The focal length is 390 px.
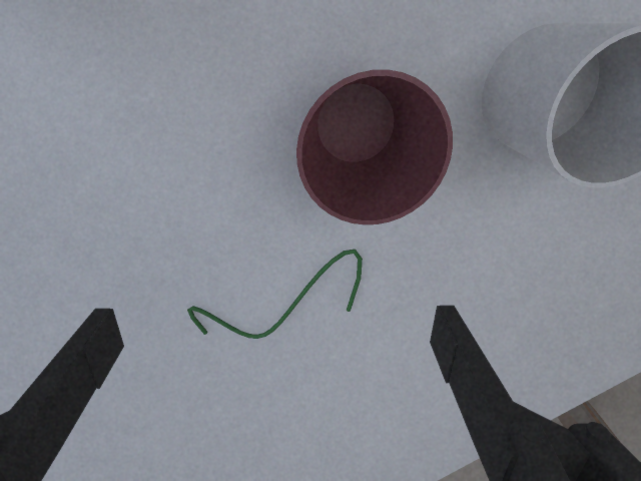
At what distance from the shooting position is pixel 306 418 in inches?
17.63

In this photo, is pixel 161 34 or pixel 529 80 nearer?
pixel 529 80

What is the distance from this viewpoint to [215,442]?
458mm

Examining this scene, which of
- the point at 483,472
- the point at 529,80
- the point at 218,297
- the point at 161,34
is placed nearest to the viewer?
the point at 529,80

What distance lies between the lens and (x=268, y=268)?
345 millimetres

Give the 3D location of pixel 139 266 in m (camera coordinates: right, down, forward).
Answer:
(-0.156, 0.022, 0.336)

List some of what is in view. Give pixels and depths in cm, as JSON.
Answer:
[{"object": "cup", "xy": [375, 146], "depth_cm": 29.4}]

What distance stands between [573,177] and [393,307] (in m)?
0.195

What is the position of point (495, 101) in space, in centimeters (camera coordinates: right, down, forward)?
(12.0, -9.5, 26.6)

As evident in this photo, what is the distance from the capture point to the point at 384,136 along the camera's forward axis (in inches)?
11.44

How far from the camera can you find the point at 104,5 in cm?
24.3

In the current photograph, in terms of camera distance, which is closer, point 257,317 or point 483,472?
point 257,317

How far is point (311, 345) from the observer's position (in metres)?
0.393

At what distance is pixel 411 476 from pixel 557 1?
21.35 inches

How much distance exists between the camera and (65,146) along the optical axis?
0.928 ft

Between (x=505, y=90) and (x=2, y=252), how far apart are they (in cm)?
40.3

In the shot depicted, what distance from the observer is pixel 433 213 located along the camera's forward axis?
0.329 m

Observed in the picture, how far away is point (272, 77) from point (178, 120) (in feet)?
0.244
